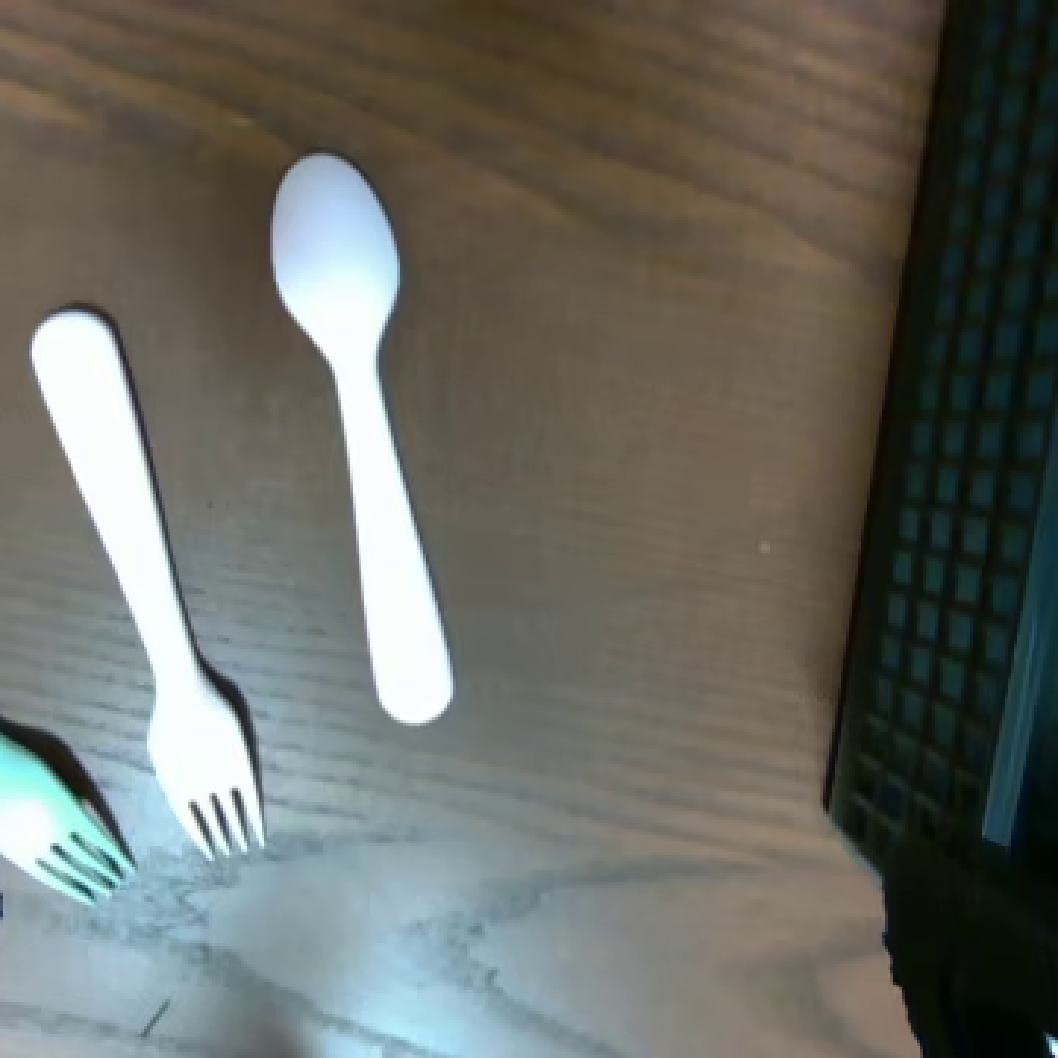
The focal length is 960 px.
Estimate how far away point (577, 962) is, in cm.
29.7
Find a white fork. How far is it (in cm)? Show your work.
Position in the image: (198, 745)
Edge pixels: (57, 312), (231, 852)
Apparent size = √((231 - 57)² + (852 - 312)²) = 567 px
Actual size ≈ 16.0 cm
Distance from the camera = focal length · actual size / apparent size = 960 · 16.0 / 567 = 27.1 cm
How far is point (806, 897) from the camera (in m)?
0.304
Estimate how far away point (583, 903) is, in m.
0.295
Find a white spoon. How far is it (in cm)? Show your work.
Position in the image: (336, 251)
Edge pixels: (309, 155), (444, 706)
Apparent size = √((444 - 309)² + (706 - 155)²) = 567 px
Actual size ≈ 16.0 cm
Distance from the camera = focal length · actual size / apparent size = 960 · 16.0 / 567 = 27.1 cm
